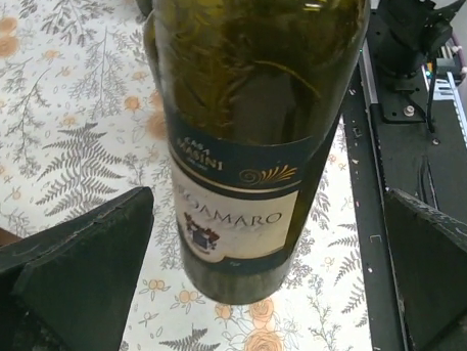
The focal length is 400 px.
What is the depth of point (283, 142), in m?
0.141
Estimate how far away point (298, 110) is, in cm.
13.2
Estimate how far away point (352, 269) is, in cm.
44.9
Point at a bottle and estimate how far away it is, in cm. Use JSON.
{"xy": [262, 0], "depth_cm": 10.6}
